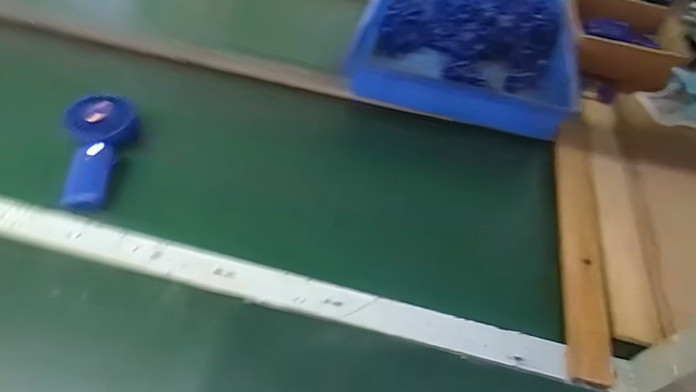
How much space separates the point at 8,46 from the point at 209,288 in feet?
1.848

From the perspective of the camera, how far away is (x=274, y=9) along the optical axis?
5.519ft

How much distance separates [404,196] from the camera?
62.3 cm

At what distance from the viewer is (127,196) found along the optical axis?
0.605 metres

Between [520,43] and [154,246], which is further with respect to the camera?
[520,43]

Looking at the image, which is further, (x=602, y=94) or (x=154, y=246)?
(x=602, y=94)

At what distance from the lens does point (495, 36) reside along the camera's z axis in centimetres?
80.7

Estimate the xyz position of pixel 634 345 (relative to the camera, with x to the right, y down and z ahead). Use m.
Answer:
(0.318, 0.166, 0.451)

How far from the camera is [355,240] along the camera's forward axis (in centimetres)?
64.2

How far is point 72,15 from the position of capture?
1.471 m

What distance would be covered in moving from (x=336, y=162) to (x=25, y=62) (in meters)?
0.535

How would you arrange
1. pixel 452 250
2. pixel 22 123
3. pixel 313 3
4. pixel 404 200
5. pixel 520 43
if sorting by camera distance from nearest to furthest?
pixel 452 250, pixel 404 200, pixel 22 123, pixel 520 43, pixel 313 3

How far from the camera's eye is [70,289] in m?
0.473

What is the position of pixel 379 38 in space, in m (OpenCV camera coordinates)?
(0.064, -0.313, 0.839)

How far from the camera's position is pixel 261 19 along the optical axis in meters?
1.700

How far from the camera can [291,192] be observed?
2.225 ft

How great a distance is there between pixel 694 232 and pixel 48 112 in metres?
0.991

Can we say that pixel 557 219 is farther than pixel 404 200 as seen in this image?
No

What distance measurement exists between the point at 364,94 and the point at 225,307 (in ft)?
1.274

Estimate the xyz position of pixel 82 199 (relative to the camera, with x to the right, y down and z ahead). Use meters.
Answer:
(-0.339, 0.004, 0.554)

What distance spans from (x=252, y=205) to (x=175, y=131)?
0.158 m

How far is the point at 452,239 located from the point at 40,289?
0.484 metres

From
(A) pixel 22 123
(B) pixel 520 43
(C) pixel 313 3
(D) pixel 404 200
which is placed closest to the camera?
(D) pixel 404 200
